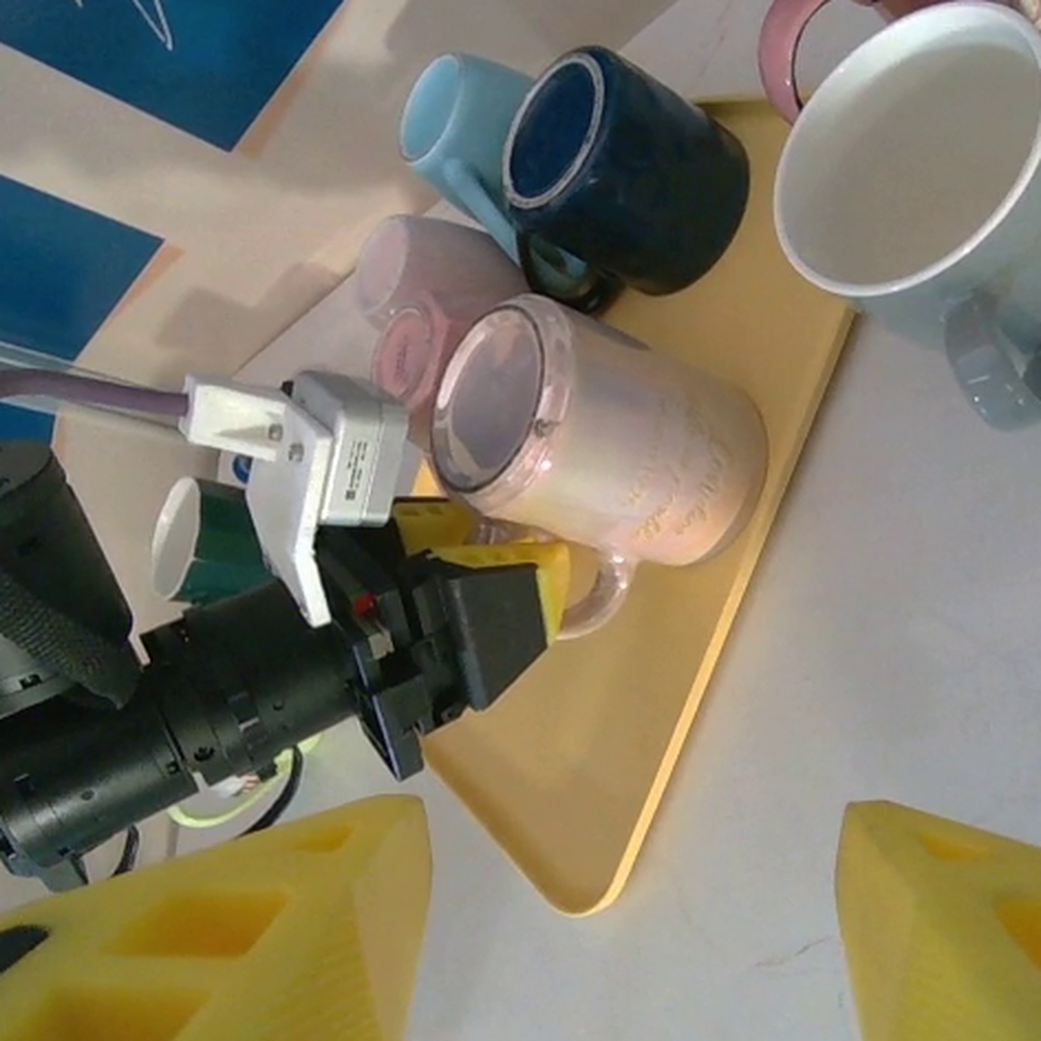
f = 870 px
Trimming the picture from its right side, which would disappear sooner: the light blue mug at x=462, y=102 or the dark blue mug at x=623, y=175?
The dark blue mug

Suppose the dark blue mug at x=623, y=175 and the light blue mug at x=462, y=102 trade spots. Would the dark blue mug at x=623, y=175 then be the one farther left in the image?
Yes

